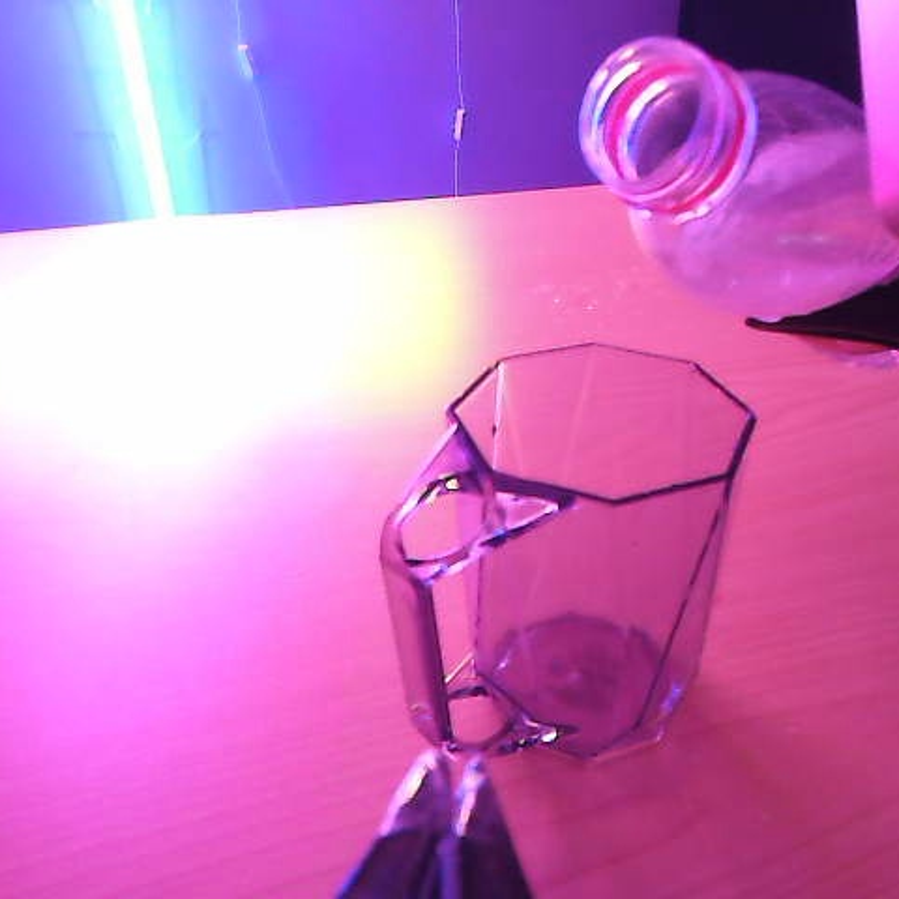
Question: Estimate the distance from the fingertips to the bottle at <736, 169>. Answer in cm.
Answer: Distance is 14.8 centimetres.

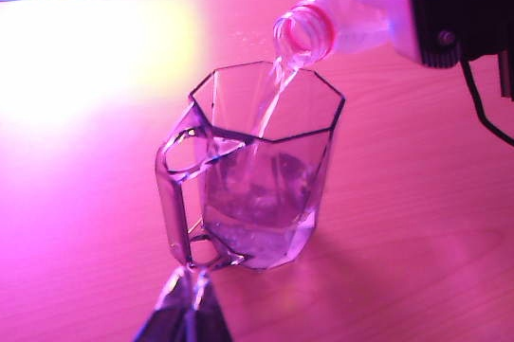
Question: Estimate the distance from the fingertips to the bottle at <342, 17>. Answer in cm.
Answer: Distance is 18.0 centimetres.

